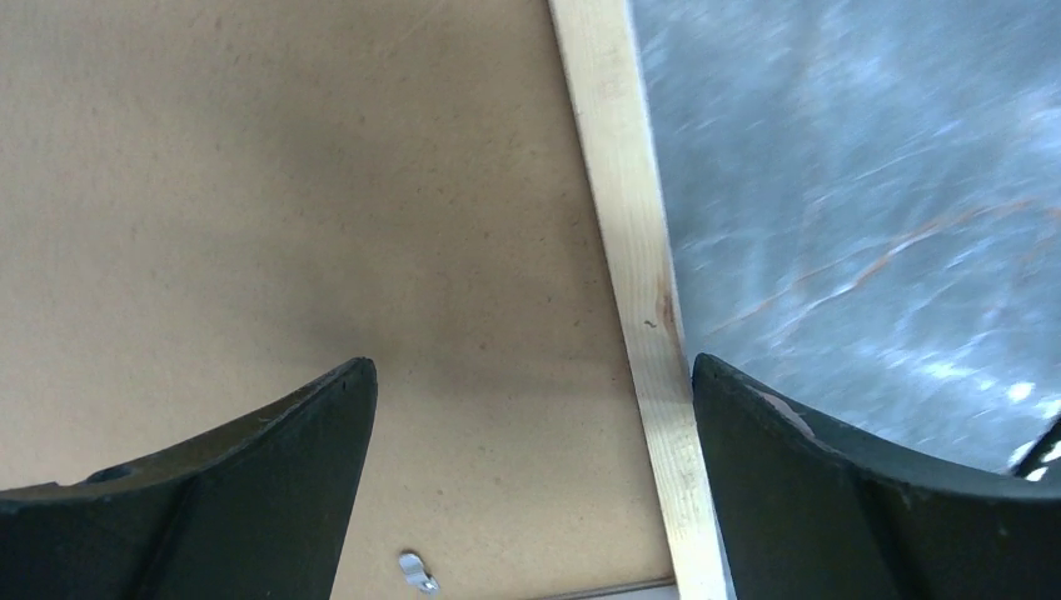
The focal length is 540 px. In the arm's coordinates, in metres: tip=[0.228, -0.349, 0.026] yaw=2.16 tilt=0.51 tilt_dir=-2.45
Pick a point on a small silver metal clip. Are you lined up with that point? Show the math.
Small silver metal clip: at (411, 563)
Spot straight below the gripper: (534, 349)
Error right in the picture: about -0.046 m
Error up in the picture: about -0.088 m
Picture right, in the arm's axes = (cos(yaw), sin(yaw)) = (cos(2.16), sin(2.16)) = (-0.556, 0.831)
Picture up, in the arm's axes = (-sin(yaw), cos(yaw)) = (-0.831, -0.556)
Move = error right * picture right + error up * picture up = -0.046 * (-0.556, 0.831) + (-0.088) * (-0.831, -0.556) = (0.099, 0.011) m
Goal = tip + move = (0.228, -0.349) + (0.099, 0.011) = (0.327, -0.338) m
Length of the move = sqrt(0.099^2 + 0.011^2) = 0.100 m
Lined up (within 0.02 m)? 0.100 >= 0.02, so no
